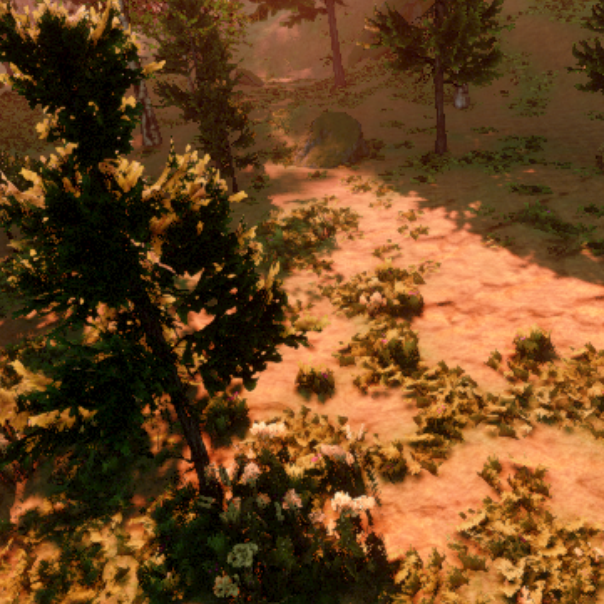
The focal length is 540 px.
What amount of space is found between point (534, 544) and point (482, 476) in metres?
1.06

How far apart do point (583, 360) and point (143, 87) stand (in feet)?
65.7

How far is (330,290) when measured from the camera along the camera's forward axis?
11.8 meters

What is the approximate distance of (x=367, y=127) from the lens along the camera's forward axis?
72.8ft

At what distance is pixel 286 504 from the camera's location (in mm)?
6412

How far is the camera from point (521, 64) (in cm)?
2425

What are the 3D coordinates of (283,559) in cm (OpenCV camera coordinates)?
(-19, 279, 596)

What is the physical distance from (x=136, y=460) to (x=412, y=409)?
4.33 metres

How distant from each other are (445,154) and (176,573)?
16.0 meters

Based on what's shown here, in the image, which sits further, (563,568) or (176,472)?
(176,472)

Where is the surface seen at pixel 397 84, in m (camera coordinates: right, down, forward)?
(4.65, -10.55, 25.32)

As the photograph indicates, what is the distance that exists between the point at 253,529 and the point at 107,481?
10.3ft

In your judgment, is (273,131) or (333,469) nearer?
(333,469)

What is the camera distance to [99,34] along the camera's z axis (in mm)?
4387

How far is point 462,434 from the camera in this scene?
25.5 ft

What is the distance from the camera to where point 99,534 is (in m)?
7.31

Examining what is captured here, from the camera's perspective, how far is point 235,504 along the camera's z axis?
7029 millimetres

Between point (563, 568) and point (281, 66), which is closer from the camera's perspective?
point (563, 568)

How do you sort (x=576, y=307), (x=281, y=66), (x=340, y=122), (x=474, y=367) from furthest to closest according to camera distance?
(x=281, y=66)
(x=340, y=122)
(x=576, y=307)
(x=474, y=367)

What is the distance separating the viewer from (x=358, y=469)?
739cm

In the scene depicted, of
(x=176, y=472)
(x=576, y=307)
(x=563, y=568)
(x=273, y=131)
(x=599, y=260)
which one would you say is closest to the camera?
(x=563, y=568)

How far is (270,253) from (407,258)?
352 cm

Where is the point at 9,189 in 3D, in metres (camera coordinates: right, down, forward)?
(-2.67, -1.04, 4.95)
